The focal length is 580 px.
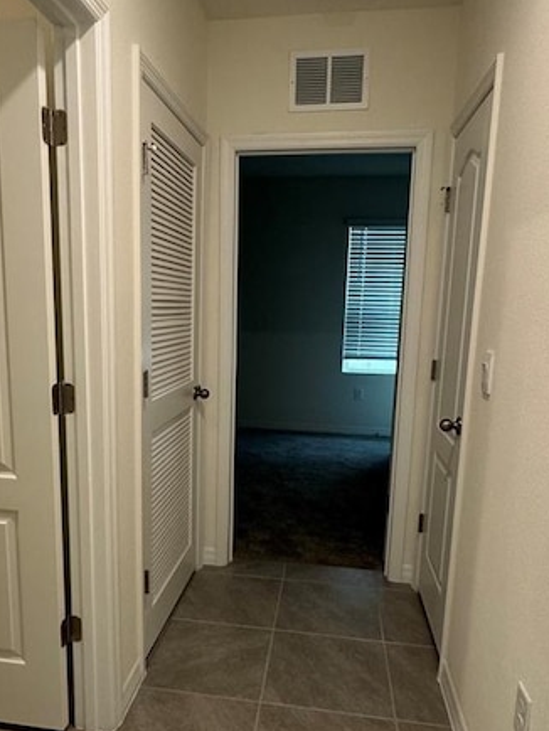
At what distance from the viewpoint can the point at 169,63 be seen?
215cm

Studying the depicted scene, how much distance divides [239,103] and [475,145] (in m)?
1.12

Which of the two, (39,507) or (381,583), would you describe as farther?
(381,583)

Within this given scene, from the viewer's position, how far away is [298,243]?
6.02 metres

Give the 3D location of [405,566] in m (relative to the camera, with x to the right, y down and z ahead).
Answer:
(0.64, 1.02, 2.87)

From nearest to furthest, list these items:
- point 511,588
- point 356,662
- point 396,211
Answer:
point 511,588 < point 356,662 < point 396,211

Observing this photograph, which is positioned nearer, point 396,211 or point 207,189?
point 207,189

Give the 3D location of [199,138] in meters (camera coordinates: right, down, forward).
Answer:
(-0.34, -0.98, 2.58)

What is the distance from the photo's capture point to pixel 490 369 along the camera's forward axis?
1.79m

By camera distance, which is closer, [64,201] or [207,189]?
[64,201]

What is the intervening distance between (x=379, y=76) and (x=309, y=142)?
39 cm

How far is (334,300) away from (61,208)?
4660 mm

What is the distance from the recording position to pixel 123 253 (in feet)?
5.77

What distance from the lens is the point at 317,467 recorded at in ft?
16.1

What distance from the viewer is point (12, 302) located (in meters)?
1.54

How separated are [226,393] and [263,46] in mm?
1576

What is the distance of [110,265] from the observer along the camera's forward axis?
1641mm

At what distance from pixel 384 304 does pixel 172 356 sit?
13.0ft

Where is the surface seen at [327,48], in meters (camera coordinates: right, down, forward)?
(0.22, -1.37, 2.65)

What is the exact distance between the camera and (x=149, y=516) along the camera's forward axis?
2.08 m

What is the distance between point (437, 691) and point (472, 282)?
1.46 m

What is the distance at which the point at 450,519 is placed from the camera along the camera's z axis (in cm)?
216

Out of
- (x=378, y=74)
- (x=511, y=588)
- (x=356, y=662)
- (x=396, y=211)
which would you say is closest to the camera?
(x=511, y=588)
